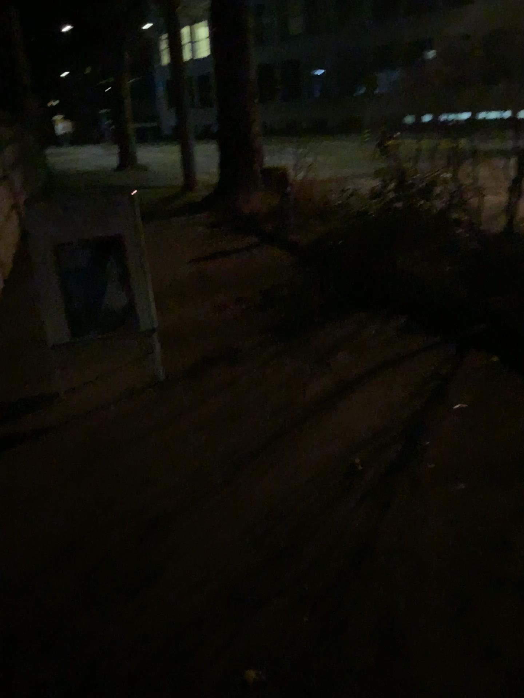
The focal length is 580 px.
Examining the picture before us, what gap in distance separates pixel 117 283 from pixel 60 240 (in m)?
0.41

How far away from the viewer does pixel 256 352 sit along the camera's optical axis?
4062mm

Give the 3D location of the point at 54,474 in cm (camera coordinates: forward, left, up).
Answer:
(271, 97, -62)

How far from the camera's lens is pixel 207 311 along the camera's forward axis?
5.00m

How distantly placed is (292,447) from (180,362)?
143cm

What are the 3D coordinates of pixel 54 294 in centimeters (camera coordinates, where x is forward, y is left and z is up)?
(342, 122, 28)

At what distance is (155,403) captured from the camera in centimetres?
338

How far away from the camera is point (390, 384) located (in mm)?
3373

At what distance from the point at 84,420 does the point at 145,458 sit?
634 millimetres

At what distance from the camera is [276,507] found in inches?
92.3

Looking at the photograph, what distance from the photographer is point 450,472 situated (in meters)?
2.47

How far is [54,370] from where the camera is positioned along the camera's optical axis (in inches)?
156

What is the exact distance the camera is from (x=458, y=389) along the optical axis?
324 cm

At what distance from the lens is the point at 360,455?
8.73 ft

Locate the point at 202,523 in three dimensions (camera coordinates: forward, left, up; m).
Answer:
(2.27, 0.23, -0.72)
